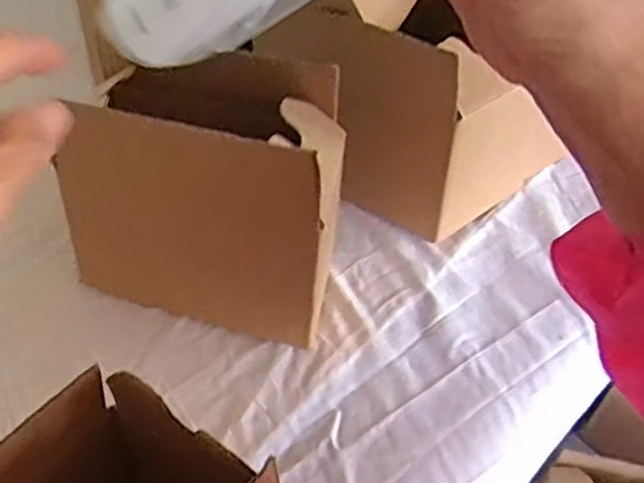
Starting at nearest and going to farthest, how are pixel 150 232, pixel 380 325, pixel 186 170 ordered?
1. pixel 186 170
2. pixel 150 232
3. pixel 380 325

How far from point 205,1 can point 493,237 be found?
358 mm

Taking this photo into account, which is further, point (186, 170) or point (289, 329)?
point (289, 329)

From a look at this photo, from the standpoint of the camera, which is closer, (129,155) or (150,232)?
(129,155)

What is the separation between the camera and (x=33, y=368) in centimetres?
47.6

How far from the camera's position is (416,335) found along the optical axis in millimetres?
519

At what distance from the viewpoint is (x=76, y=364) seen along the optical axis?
48.1 centimetres

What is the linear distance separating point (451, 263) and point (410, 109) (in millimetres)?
129

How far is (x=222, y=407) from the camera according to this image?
1.520ft

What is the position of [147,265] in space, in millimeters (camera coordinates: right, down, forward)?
(-118, 16, 482)

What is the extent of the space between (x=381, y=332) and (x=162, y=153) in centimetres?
20.4

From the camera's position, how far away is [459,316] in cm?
53.8

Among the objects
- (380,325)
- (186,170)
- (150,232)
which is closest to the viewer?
(186,170)

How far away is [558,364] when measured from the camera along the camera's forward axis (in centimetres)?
52.0

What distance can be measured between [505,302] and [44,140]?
39.6 cm

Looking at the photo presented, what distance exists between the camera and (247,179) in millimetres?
403

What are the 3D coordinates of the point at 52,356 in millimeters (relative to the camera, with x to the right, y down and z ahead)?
(-188, 81, 485)

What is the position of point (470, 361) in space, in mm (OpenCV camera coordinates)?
(96, 80, 510)

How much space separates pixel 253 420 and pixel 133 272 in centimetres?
13.0

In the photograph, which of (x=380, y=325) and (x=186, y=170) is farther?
(x=380, y=325)

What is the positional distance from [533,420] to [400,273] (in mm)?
130

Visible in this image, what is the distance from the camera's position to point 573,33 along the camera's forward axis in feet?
0.79

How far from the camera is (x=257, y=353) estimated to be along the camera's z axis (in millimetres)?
495
